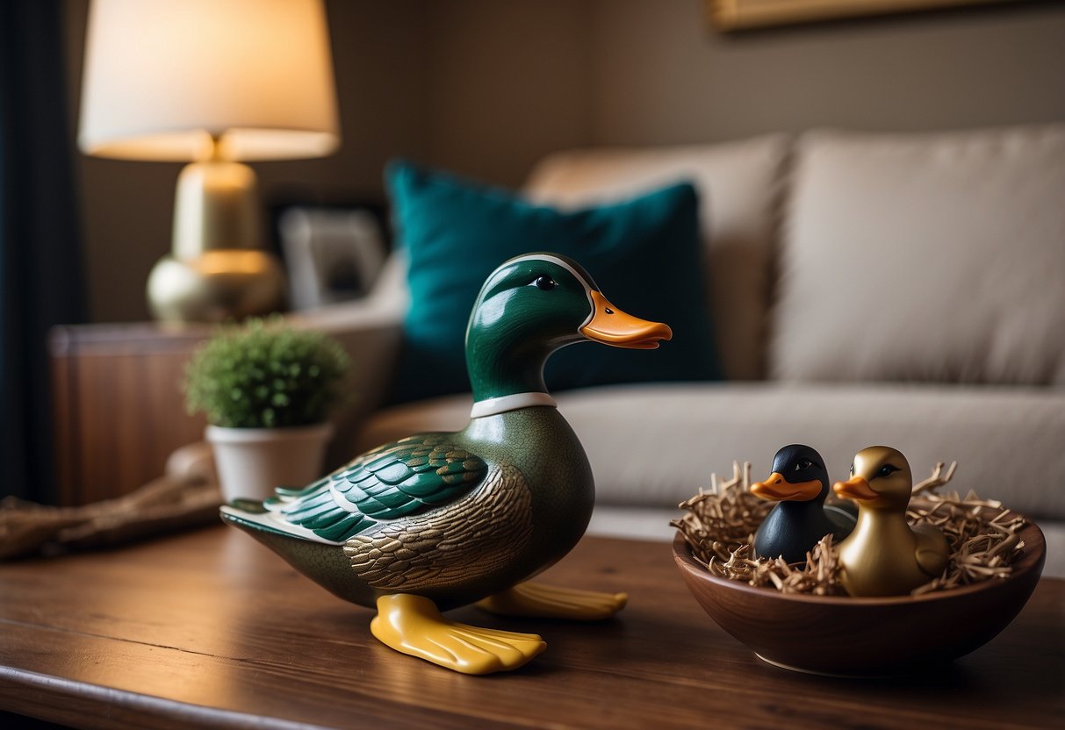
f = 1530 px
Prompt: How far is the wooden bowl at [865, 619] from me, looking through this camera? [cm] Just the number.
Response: 93.1

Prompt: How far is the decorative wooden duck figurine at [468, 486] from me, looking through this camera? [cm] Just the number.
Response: 104.0

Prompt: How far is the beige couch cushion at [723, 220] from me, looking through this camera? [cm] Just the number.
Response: 240.3

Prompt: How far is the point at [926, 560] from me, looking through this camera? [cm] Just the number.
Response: 96.0

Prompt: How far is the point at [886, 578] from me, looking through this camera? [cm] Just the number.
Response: 95.3

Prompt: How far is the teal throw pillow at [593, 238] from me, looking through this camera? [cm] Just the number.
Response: 221.8

